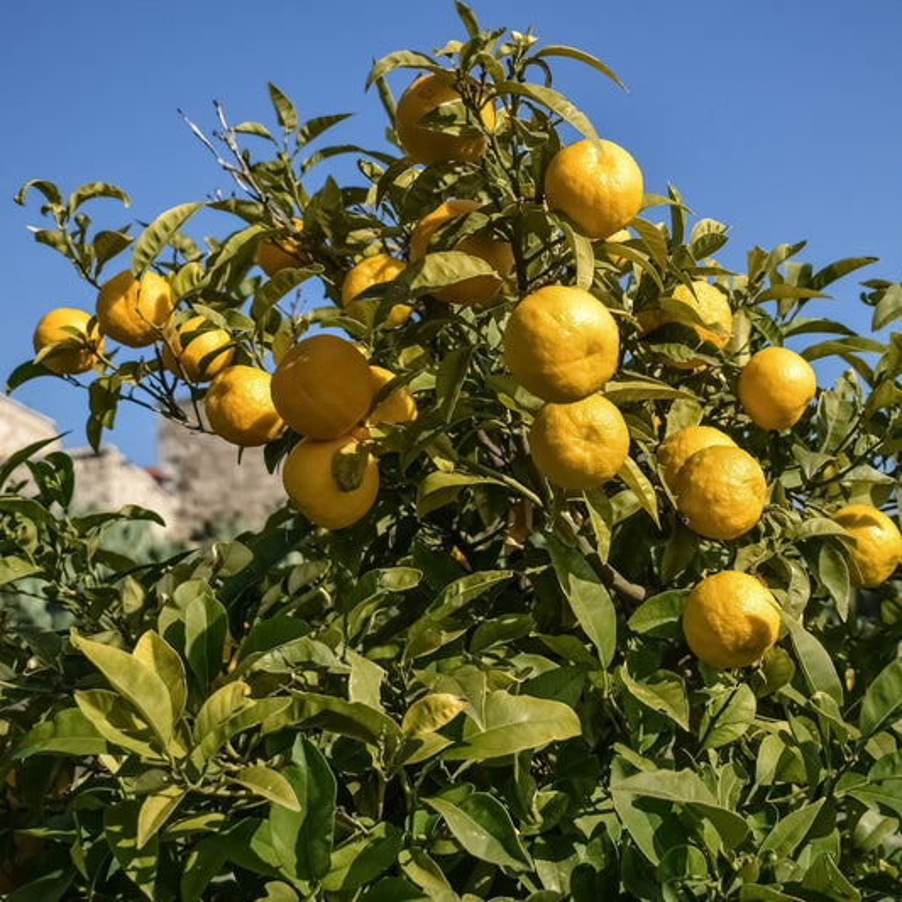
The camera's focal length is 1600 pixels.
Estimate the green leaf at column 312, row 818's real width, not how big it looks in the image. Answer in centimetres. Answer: Just about 4.2 cm.
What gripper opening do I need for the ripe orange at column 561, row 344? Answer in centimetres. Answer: I'd estimate 7.6 cm.
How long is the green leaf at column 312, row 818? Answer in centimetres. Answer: 8.9 cm end to end.
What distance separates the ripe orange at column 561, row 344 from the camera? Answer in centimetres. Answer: The camera is 103.2 cm from the ripe orange at column 561, row 344.
